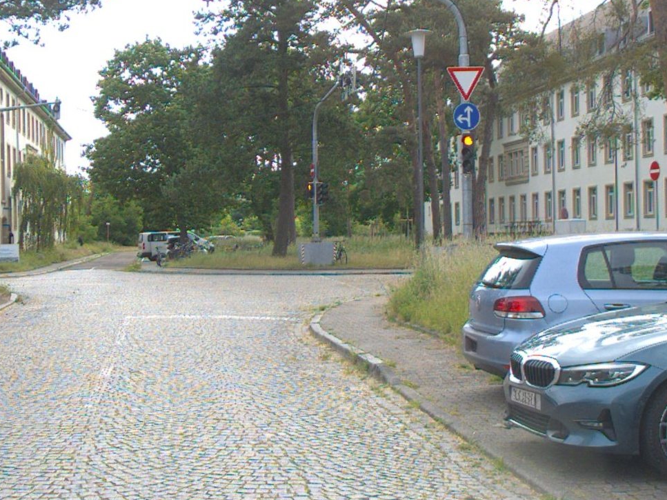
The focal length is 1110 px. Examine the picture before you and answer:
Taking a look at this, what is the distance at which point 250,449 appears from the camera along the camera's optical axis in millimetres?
8120

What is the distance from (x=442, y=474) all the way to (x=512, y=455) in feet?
2.37

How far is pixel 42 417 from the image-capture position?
957 cm

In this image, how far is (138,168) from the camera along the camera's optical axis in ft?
227

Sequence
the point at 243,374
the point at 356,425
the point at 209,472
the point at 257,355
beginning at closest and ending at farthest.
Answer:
the point at 209,472
the point at 356,425
the point at 243,374
the point at 257,355

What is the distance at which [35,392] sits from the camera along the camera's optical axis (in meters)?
11.2

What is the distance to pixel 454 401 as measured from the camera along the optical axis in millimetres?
10774

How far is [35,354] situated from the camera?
14.9 meters

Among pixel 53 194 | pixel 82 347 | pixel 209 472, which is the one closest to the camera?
pixel 209 472

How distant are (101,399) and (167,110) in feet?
178

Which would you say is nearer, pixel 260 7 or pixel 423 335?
pixel 423 335

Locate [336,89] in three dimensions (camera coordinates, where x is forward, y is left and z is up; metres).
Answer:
(46.87, -0.12, 6.41)

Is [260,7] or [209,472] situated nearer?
[209,472]

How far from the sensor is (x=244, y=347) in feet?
50.9

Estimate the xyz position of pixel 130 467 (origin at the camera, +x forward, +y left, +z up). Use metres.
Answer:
(7.45, 1.37, -1.41)

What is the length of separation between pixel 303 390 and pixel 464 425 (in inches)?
94.1

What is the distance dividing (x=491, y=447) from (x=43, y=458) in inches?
130

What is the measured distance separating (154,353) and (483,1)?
118ft

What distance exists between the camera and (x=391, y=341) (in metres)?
15.2

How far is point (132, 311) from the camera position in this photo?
23000mm

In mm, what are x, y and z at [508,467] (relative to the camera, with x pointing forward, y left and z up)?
(7879, -1203, -1435)

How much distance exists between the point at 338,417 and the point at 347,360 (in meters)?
4.47

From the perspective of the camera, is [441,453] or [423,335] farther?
[423,335]
